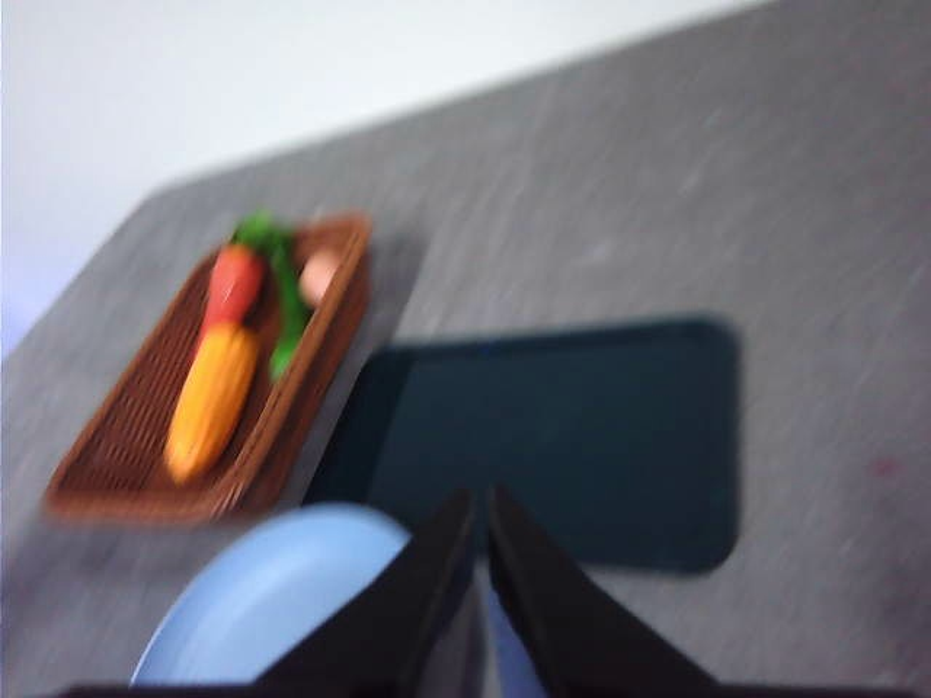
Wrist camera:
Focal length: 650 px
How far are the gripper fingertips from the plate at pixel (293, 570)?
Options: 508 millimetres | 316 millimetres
316 millimetres
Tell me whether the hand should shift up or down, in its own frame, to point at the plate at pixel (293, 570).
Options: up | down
down
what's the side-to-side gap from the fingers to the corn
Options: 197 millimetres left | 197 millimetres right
197 millimetres left
